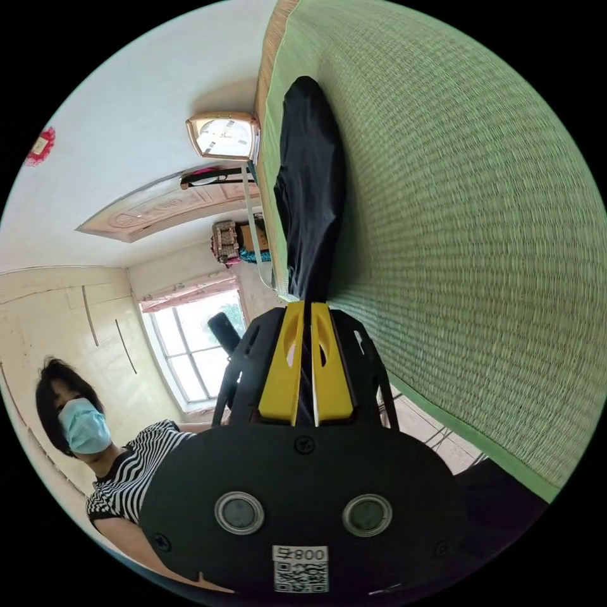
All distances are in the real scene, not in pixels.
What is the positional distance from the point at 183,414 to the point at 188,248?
4163mm

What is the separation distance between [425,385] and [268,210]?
1.011 meters

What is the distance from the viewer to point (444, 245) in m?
0.102

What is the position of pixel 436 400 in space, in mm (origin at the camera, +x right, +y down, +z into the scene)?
(123, 86, 121)

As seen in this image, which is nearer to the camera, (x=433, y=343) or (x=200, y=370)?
(x=433, y=343)

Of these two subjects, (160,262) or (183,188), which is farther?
(160,262)

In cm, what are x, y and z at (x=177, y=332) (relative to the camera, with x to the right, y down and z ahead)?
(-288.6, 58.8, 345.1)

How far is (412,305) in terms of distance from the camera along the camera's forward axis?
147mm

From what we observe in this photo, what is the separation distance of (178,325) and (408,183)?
4402 millimetres

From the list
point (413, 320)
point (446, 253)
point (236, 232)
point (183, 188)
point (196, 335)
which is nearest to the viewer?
point (446, 253)

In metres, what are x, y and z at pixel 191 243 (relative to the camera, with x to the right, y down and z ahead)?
(-2.130, -1.226, 2.861)

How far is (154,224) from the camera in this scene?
5.908 ft

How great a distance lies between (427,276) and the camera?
0.124m

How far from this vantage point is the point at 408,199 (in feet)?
0.398

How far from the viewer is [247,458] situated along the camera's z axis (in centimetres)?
3.9

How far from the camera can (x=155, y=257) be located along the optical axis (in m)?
2.812

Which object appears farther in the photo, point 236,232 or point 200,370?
point 200,370

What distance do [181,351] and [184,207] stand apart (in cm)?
328.7

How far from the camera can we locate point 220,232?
7.788ft

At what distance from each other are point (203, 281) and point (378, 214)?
367.6cm

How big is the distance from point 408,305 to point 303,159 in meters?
0.314

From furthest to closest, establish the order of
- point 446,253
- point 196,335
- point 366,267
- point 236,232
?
point 196,335, point 236,232, point 366,267, point 446,253

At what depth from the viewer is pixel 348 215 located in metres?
0.225
